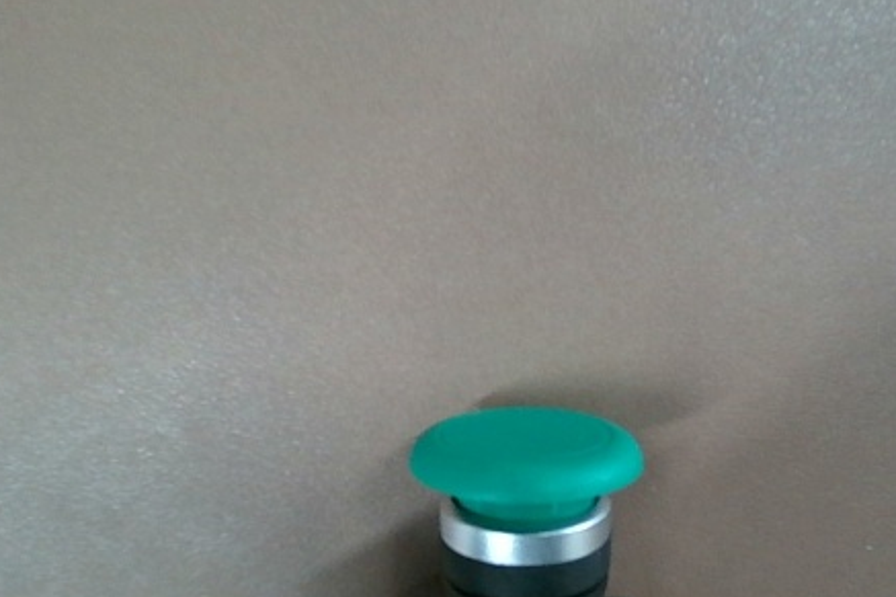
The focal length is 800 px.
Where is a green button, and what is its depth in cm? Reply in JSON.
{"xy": [525, 468], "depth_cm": 12.3}
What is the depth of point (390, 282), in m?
0.145
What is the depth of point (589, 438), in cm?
13.3
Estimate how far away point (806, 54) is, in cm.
13.8
